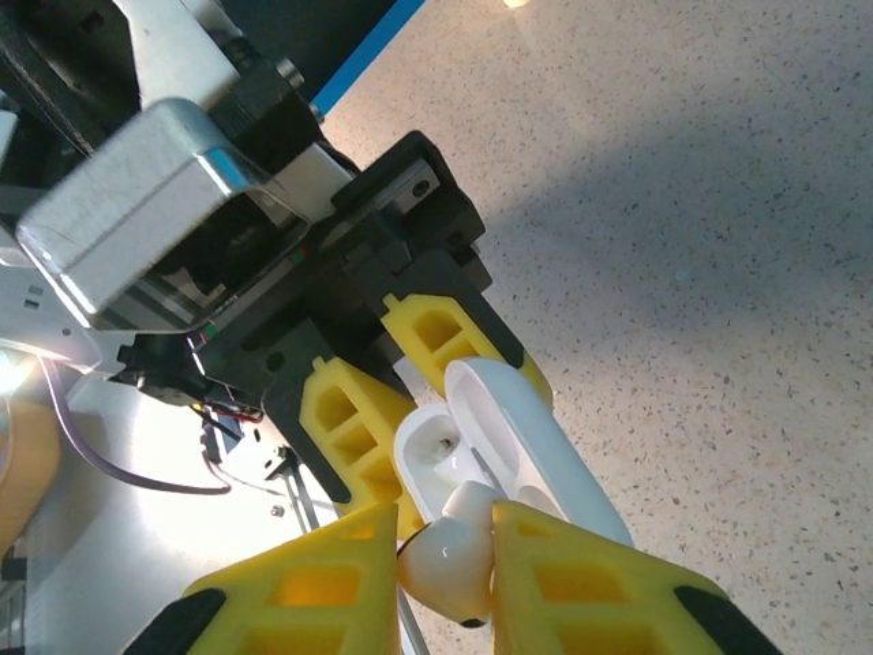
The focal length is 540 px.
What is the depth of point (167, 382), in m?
0.42
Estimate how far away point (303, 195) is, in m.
0.15
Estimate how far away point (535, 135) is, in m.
0.44
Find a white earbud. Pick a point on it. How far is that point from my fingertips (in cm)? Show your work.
Where the fingertips would meet: at (446, 531), depth ≈ 9.3 cm
White earbud: at (450, 551), depth ≈ 8.5 cm
Ahead = object depth − fingertip depth = 8.5 − 9.3 = -0.8 cm
Right of the fingertips ≈ 0.1 cm
Down from the fingertips ≈ 0.0 cm
Distance = √(ahead² + right² + down²) = √((-0.8)² + 0.1² + 0.0²) = 0.8 cm
